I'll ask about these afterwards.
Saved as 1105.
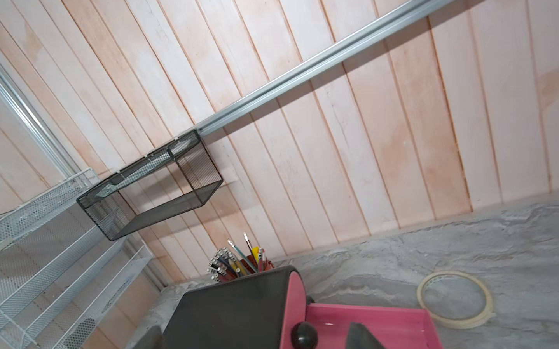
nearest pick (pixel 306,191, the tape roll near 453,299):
the tape roll near 453,299
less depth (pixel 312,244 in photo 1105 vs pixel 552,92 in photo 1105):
pixel 552,92 in photo 1105
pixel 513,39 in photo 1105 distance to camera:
44.7 centimeters
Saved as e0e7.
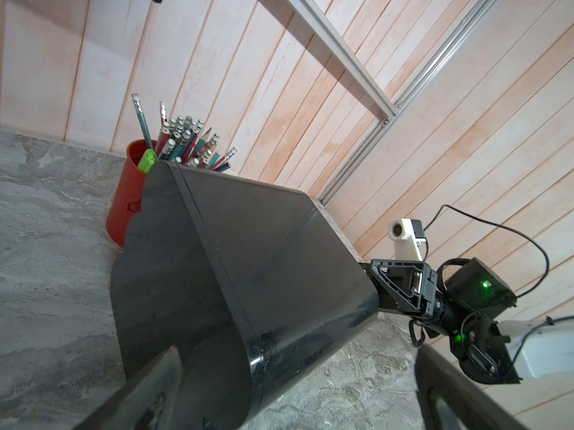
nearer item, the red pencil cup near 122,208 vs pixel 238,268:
pixel 238,268
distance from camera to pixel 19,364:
20.7 centimeters
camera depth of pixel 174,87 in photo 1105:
61.6 centimeters
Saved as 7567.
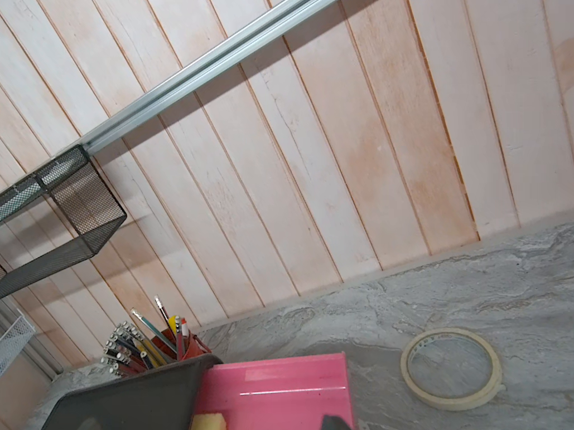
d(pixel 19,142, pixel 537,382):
77.7 centimeters
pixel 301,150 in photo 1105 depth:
60.9 centimeters
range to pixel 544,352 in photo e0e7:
29.2 centimeters
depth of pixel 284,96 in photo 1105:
57.2 centimeters
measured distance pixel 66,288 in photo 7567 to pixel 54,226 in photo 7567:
15.4 centimeters
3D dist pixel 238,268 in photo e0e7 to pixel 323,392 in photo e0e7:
29.2 centimeters
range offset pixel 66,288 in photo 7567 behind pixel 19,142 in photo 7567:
14.3 centimeters
